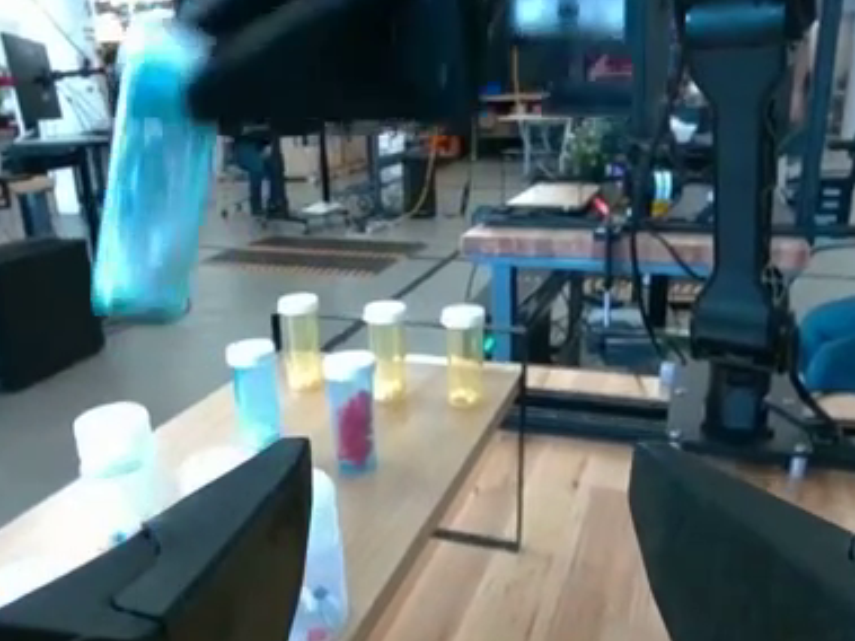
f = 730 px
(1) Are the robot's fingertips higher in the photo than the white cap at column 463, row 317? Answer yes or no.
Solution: no
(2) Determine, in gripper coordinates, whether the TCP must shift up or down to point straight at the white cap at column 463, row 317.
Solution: down
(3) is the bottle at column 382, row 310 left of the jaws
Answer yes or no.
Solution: yes
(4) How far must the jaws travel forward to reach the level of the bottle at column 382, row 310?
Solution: 36 centimeters
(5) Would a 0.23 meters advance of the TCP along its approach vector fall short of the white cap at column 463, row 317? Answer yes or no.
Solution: yes
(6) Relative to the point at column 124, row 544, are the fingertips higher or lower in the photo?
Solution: higher
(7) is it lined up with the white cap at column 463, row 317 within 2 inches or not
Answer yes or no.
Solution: no
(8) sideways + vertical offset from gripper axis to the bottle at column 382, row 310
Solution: left: 4 centimeters and down: 8 centimeters
